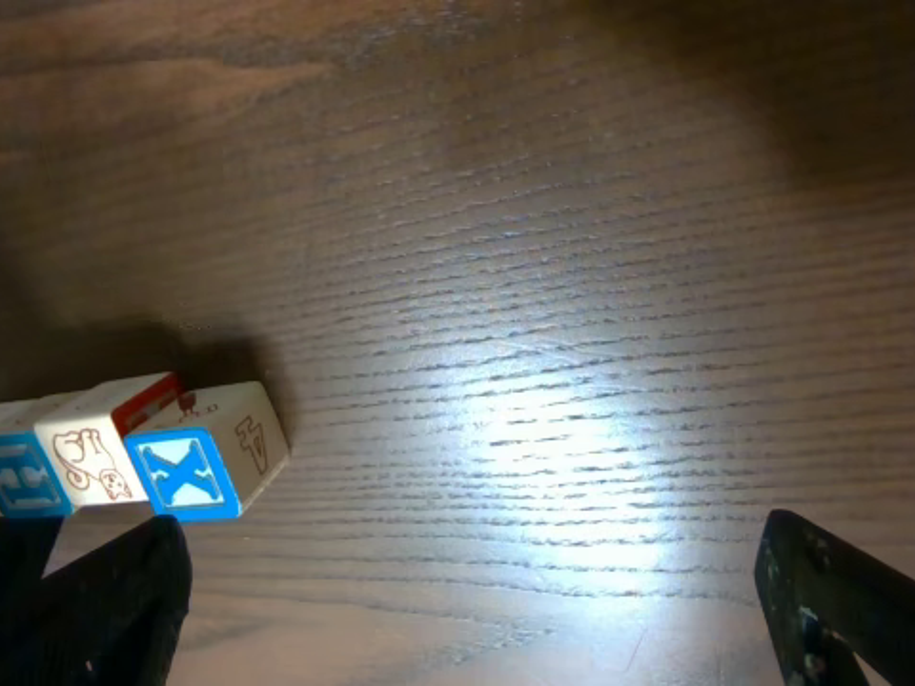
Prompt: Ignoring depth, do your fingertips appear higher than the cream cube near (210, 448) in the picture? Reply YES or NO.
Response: NO.

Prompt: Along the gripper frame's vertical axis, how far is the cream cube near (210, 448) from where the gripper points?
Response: It's 2.6 centimetres down in the gripper's frame.

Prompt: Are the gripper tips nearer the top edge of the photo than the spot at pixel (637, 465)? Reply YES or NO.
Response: NO.

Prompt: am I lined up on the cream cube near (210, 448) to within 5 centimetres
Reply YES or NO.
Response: NO

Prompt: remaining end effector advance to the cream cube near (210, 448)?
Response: About 6.9 centimetres, forward only.

